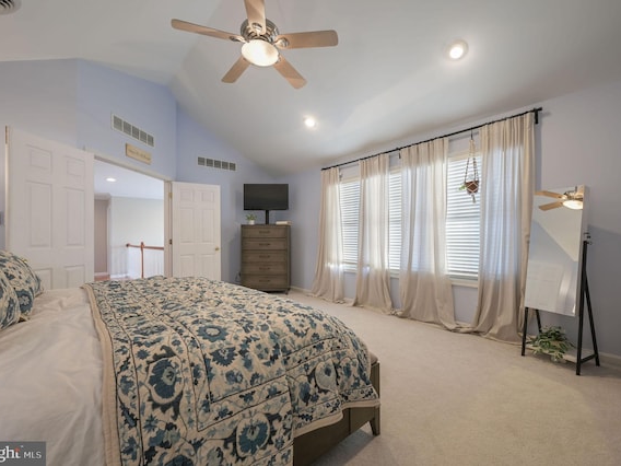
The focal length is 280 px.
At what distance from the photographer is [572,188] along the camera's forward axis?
2391 millimetres

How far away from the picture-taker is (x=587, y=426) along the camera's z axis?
158cm

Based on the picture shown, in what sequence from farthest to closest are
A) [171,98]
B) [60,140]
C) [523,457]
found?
[171,98] → [60,140] → [523,457]

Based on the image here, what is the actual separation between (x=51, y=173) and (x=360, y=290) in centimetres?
396

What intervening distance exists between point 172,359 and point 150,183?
700 cm

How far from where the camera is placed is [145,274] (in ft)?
24.2

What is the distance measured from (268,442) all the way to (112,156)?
3937mm

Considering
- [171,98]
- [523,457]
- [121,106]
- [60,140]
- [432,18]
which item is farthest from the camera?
[171,98]

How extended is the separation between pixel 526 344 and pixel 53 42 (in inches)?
216

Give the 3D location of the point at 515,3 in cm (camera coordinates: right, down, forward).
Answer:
(161, -179, 213)

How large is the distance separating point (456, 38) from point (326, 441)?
10.6ft

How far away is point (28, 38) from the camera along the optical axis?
2634 millimetres

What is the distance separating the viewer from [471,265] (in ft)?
10.7

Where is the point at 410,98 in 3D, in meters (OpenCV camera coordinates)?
(1.17, -1.55, 3.21)

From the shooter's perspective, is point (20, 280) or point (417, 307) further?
point (417, 307)

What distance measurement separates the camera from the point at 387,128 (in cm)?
377

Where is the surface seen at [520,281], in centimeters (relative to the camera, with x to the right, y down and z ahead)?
(215, 50, 278)

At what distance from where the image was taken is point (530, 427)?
1584 mm

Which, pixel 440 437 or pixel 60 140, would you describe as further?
pixel 60 140

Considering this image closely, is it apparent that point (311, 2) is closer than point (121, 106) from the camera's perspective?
Yes

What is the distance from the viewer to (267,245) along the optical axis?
215 inches

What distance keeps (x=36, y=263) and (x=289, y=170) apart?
4006 mm

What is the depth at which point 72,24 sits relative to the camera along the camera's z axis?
2.67 metres
